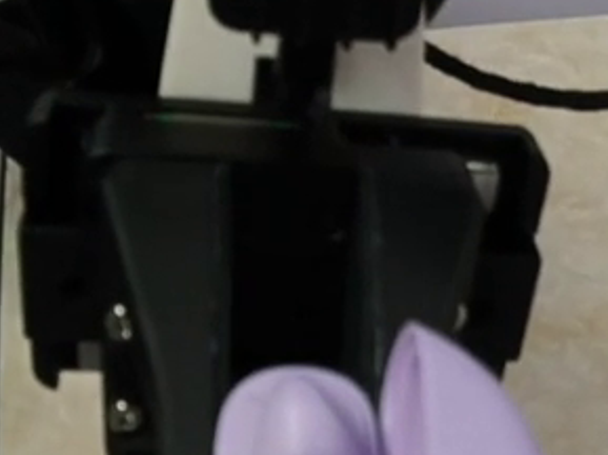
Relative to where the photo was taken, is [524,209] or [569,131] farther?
[569,131]

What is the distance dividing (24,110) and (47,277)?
0.124 meters

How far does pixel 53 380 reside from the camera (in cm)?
22.3

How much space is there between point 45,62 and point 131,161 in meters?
0.132

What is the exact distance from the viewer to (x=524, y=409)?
48.1cm

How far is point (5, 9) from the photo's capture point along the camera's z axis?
0.301m

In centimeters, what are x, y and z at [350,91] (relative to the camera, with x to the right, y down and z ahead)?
(0.9, -2.6, 20.8)

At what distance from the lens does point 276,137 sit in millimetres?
192

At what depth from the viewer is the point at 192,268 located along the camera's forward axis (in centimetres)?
16.6

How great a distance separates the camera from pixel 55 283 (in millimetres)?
203

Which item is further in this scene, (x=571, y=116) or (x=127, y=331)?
(x=571, y=116)

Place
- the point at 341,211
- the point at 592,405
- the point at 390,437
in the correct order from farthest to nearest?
the point at 592,405 → the point at 341,211 → the point at 390,437

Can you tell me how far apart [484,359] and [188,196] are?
7.5 centimetres

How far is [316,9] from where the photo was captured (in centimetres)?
16.4

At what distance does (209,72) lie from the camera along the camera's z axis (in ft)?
0.670

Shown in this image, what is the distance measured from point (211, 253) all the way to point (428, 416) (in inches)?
2.39

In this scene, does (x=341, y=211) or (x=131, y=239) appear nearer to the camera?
(x=131, y=239)

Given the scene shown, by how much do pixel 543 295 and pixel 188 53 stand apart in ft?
1.211

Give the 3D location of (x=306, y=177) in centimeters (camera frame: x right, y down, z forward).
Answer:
(0.0, -0.9, 18.5)

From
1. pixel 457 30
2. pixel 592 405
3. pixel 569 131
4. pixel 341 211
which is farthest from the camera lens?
pixel 457 30

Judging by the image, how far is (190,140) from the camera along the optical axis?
0.187 m

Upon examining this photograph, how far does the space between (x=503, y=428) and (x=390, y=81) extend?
0.339ft

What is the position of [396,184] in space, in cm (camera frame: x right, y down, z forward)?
(1.6, -0.7, 18.1)
